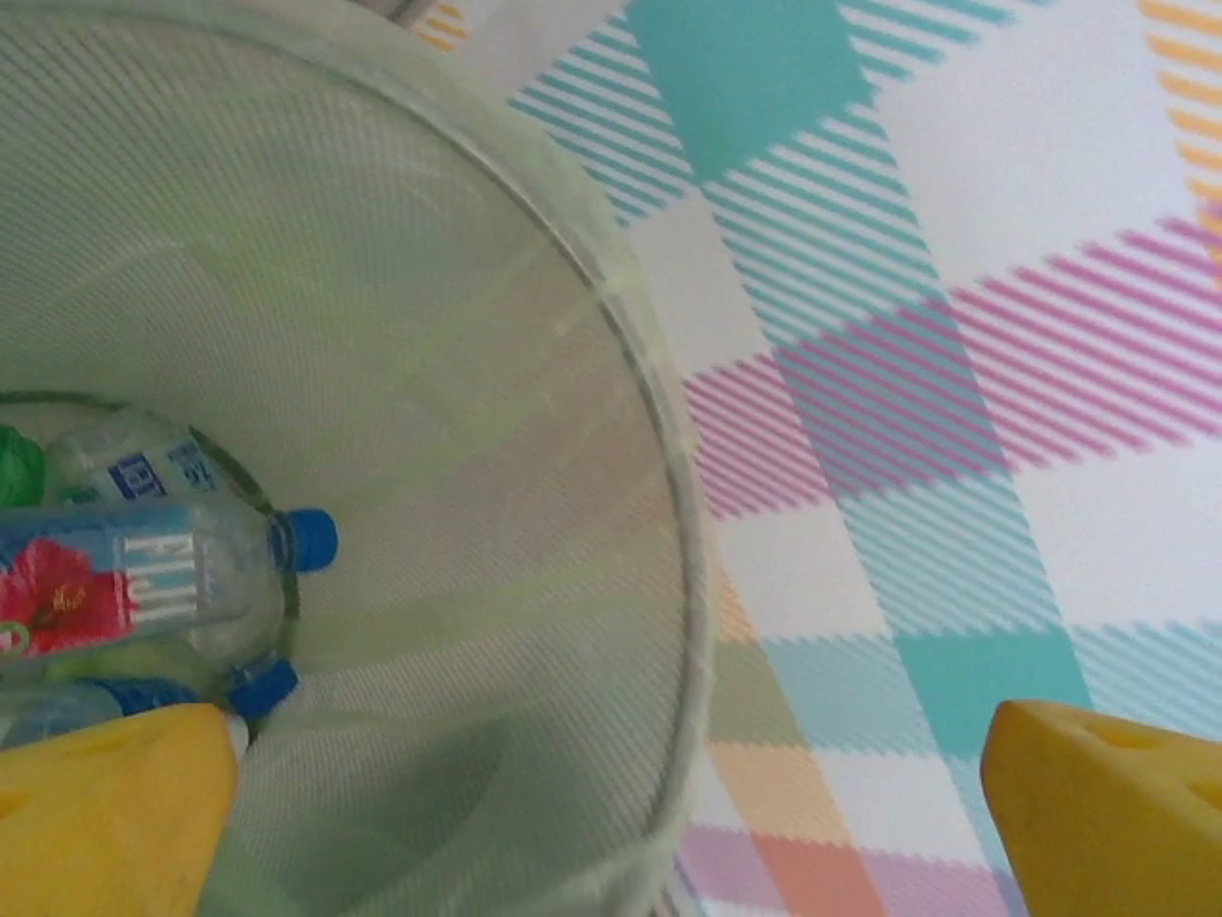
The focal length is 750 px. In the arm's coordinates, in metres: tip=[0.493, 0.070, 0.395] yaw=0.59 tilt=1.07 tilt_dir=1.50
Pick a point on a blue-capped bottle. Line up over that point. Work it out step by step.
Blue-capped bottle: pixel (144, 574)
Spot straight below the gripper: (17, 720)
Offset right in the image: about 0.019 m
Offset up in the image: about 0.052 m
Image right, in the arm's axes = (cos(yaw), sin(yaw)) = (cos(0.59), sin(0.59)) = (0.831, 0.556)
Image up, in the arm's axes = (-sin(yaw), cos(yaw)) = (-0.556, 0.831)
Move = offset right * image right + offset up * image up = 0.019 * (0.831, 0.556) + 0.052 * (-0.556, 0.831) = (-0.013, 0.054) m
Goal = tip + move = (0.493, 0.070) + (-0.013, 0.054) = (0.480, 0.124) m
Length of the move = sqrt((-0.013)^2 + 0.054^2) = 0.056 m
Lined up before moving (within 0.02 m)? 0.056 >= 0.02, so no
